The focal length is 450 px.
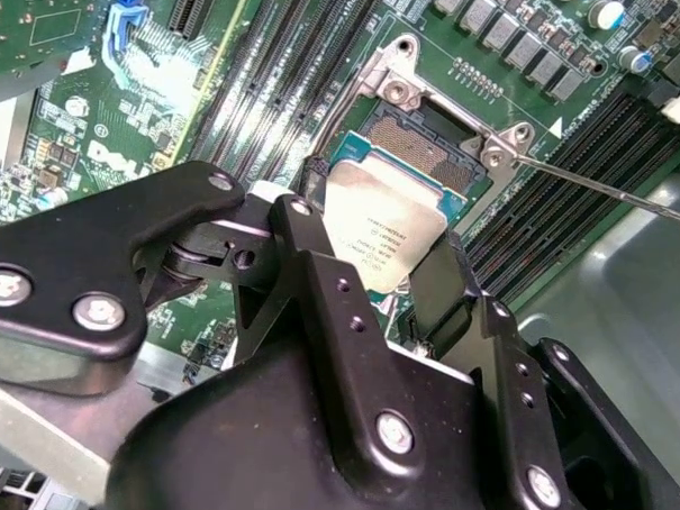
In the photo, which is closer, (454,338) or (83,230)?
(83,230)

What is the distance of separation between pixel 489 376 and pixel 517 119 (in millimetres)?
113

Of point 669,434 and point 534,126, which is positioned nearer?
point 669,434

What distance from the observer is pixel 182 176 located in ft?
0.324

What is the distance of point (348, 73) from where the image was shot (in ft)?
0.520

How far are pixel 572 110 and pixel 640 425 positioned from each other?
0.372 ft

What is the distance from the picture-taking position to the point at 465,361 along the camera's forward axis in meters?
0.107

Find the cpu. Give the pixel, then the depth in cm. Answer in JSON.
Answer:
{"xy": [380, 217], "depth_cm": 14.6}

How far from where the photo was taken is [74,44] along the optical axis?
129 mm

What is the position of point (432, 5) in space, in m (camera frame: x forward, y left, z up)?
(0.146, -0.031, 0.083)

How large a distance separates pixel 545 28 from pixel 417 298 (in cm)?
10.1

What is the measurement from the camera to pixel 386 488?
5.8 centimetres

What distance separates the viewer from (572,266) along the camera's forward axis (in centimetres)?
20.2

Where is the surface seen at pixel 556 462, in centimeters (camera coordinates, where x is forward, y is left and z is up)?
(7.5, -3.7, -3.5)

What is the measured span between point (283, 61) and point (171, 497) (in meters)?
0.144

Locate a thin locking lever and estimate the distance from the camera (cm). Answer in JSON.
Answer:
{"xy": [603, 188], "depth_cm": 13.1}

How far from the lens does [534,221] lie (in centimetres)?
18.8

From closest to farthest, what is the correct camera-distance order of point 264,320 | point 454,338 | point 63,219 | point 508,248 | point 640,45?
point 63,219 < point 264,320 < point 454,338 < point 640,45 < point 508,248

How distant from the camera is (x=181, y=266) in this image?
0.101m
